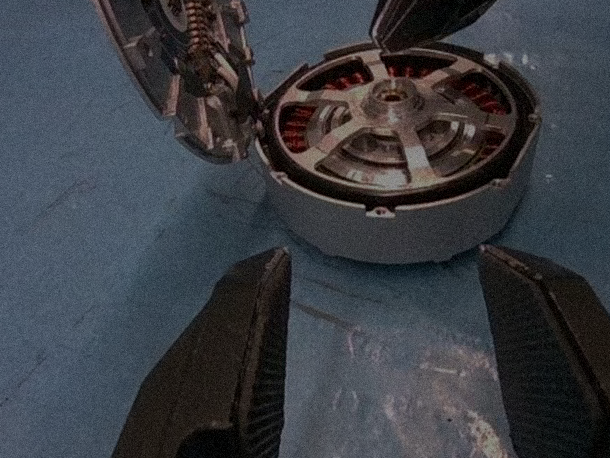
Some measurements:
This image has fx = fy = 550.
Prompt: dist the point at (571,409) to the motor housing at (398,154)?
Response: Approx. 4.2 inches.

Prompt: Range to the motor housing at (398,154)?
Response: Approx. 6.5 inches.

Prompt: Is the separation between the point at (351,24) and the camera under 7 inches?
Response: No.

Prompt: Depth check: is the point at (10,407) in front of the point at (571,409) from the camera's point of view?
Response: No.

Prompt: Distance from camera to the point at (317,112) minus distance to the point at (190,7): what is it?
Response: Approx. 1.1 inches.

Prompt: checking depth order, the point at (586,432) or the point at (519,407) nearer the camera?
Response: The point at (586,432).

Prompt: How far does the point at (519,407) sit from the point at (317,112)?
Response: Approx. 4.8 inches.

